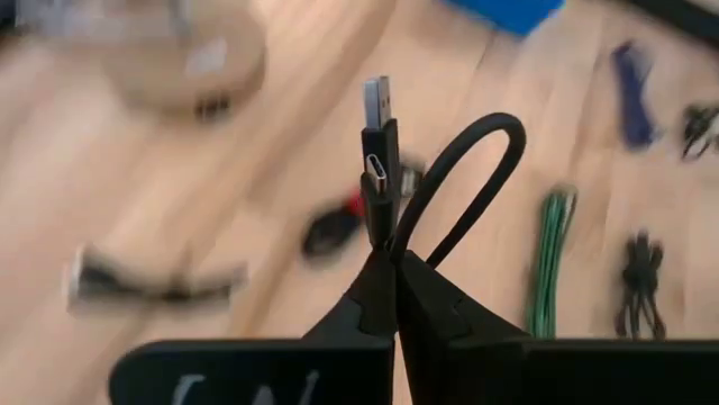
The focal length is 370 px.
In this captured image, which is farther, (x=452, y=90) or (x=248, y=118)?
(x=452, y=90)

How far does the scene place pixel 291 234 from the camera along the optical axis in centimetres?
30.2

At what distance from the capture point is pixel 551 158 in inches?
15.55

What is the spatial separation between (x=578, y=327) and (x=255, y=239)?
0.963 ft

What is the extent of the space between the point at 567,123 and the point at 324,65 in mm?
287

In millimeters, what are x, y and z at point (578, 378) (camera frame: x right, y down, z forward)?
(21, 17, 35)

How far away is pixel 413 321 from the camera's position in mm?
77

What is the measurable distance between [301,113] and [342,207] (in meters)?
0.104

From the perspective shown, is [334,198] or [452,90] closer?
[334,198]

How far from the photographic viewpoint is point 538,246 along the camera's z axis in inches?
13.70

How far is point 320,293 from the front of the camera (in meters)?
0.289

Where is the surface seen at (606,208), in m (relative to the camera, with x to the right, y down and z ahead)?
(0.259, 0.003, 0.384)

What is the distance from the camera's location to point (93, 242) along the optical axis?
0.268m

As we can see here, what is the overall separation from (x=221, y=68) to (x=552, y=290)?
13.61 inches

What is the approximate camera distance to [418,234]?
0.326 metres

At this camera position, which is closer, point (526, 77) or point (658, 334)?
point (658, 334)

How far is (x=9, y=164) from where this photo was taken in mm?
276
